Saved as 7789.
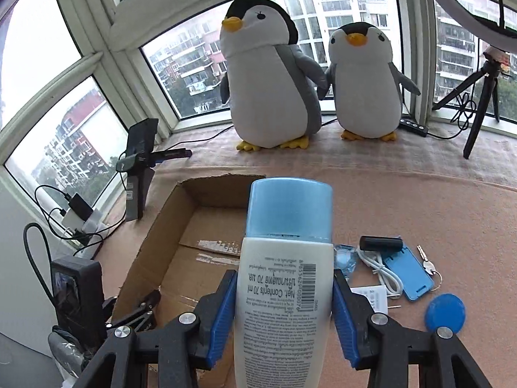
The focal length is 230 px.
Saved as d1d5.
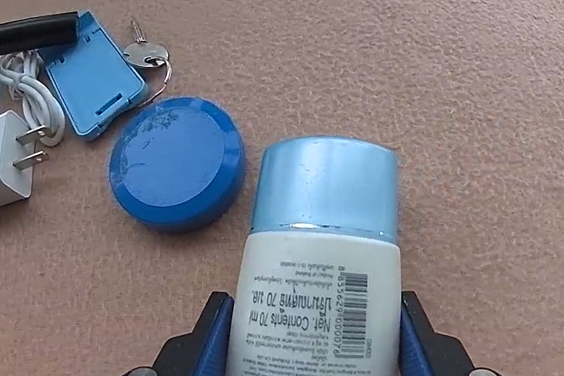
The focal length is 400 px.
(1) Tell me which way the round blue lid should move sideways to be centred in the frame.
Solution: right
